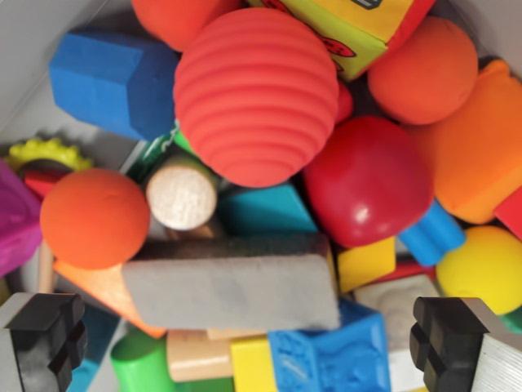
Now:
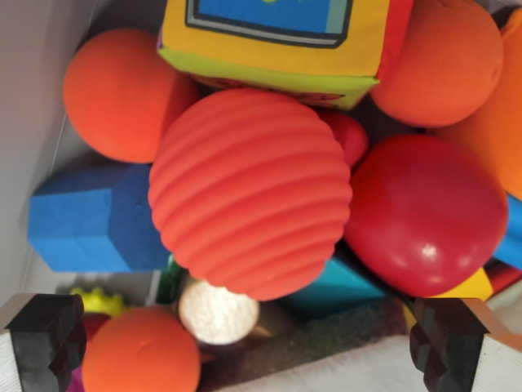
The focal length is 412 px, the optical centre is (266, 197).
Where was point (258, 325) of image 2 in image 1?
[206, 225]
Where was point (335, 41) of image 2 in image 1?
[370, 4]
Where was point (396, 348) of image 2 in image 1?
[314, 263]
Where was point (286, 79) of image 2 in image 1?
[324, 17]
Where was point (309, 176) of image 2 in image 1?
[313, 92]
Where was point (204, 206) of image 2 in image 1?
[230, 78]
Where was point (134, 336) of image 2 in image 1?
[106, 185]
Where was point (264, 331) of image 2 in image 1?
[209, 232]
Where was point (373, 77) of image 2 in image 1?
[385, 43]
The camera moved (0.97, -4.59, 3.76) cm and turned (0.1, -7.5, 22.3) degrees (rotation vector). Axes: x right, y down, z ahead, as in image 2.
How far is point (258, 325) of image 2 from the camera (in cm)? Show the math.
In image 1: (206, 225)
Lens distortion: small
Corrected for the turn = (206, 225) rotated by (-0.1, 7.5, -22.3) degrees = (274, 236)
Parallax in y = 236 − 325 = -89 px
Pixels from centre = 236 − 197 = 39 px
Depth = (focal length × move down − pixels from centre × move ahead) / parallax = (412 × (-4.59) − 39 × 3.76) / (-89) = (-1891.08 − 146.64) / (-89) = -2037.72 / (-89) = 22.9 cm
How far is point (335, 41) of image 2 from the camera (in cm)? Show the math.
In image 1: (370, 4)
Lens distortion: small
Corrected for the turn = (370, 4) rotated by (-0.1, 7.5, -22.3) degrees = (343, -37)
Parallax in y = -37 − 41 = -78 px
Pixels from centre = -37 − 197 = -234 px
Depth = (focal length × move down − pixels from centre × move ahead) / parallax = (412 × (-4.59) − (-234) × 3.76) / (-78) = (-1891.08 − (-879.84)) / (-78) = -1011.24 / (-78) = 13.0 cm
